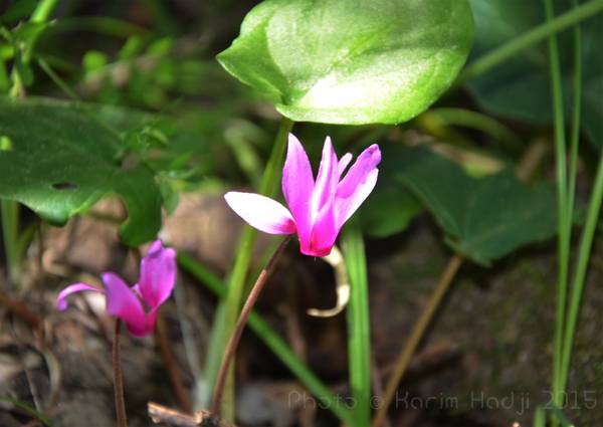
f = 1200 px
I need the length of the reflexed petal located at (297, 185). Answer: It's about 2.0 cm long.
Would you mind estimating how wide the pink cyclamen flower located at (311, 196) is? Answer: It measures about 2.8 cm.
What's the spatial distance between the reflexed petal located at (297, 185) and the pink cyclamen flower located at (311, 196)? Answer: Estimated: 0.3 cm.
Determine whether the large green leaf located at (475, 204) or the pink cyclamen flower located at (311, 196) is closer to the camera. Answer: The closer one is the pink cyclamen flower.
